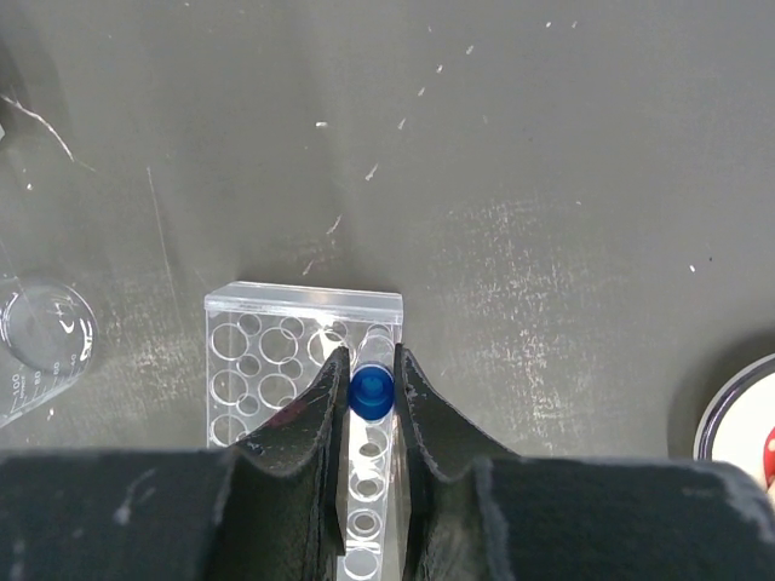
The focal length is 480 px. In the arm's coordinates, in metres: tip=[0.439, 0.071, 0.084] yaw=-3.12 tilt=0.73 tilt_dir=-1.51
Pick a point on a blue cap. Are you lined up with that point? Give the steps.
Blue cap: pixel (372, 393)
Where the gripper would land if it went straight down: (375, 358)
Gap right in the picture ≈ 0.001 m
Gap up in the picture ≈ -0.004 m
Picture right, in the arm's axes = (cos(yaw), sin(yaw)) = (cos(-3.12), sin(-3.12)) = (-1.000, -0.022)
Picture up, in the arm's axes = (-sin(yaw), cos(yaw)) = (0.022, -1.000)
Move = gap right · picture right + gap up · picture up = 0.001 · (-1.000, -0.022) + (-0.004) · (0.022, -1.000) = (-0.001, 0.004) m
Goal = tip + move = (0.439, 0.071) + (-0.001, 0.004) = (0.438, 0.075) m
Length of the move = √((-0.001)² + 0.004²) = 0.004 m
Lined up (within 0.02 m)? 0.004 < 0.02, so yes
